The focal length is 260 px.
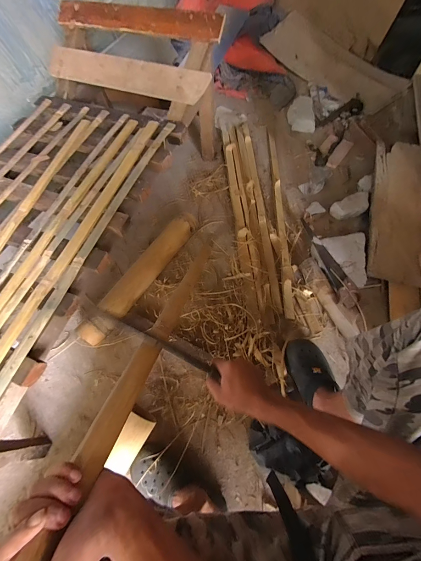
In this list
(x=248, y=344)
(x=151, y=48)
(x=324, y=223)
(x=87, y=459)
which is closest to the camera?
(x=87, y=459)

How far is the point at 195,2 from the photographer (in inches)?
62.33

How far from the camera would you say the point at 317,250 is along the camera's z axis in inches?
36.82

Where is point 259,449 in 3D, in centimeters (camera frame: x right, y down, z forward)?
(13.3, 45.5, 70.0)

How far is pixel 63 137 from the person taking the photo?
3.010 feet

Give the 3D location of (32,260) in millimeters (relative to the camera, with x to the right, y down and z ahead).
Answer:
(-471, -54, 688)

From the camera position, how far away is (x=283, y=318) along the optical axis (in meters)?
0.870

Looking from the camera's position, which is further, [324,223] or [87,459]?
[324,223]

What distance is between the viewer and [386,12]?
136.0 cm

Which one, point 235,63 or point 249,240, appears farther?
point 235,63

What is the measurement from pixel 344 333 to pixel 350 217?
475 millimetres

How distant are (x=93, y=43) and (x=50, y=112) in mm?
714

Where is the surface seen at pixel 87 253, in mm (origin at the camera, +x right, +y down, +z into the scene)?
(-324, -72, 687)

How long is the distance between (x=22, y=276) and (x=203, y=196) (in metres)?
0.767

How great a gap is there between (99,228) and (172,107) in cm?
53.7

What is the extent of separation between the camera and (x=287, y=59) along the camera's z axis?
1.608m

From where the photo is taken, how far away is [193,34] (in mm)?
862

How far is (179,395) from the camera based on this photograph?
80.8cm

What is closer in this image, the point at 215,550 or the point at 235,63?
the point at 215,550

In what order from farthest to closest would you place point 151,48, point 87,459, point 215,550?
point 151,48 > point 215,550 > point 87,459

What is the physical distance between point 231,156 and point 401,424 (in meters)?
1.164

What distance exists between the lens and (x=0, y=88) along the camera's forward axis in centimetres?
106.4

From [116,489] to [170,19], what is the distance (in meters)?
1.230
